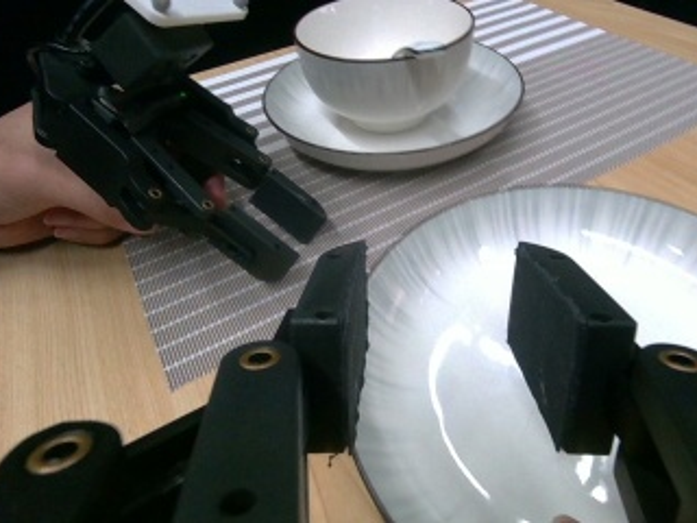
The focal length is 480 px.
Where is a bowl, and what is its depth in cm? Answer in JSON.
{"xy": [360, 35], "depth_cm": 34.0}
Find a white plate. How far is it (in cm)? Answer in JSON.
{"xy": [460, 463], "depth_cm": 16.6}
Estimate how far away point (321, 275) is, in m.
0.09
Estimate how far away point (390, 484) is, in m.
0.14
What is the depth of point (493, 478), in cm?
16.3
